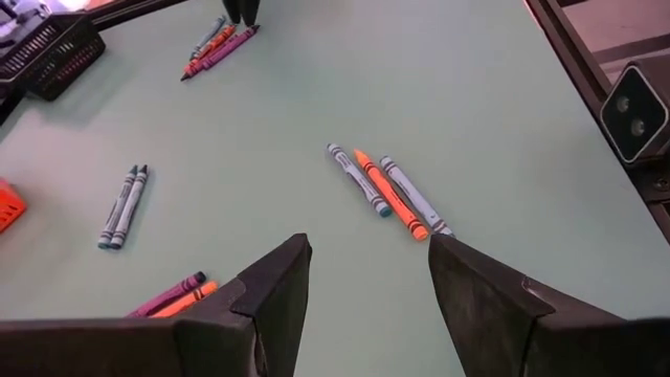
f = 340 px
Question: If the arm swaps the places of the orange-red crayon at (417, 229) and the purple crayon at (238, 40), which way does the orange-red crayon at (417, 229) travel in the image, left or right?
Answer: Left.

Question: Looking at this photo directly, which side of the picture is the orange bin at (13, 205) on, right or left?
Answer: Left.

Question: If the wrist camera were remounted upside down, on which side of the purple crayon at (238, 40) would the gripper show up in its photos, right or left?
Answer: Left.

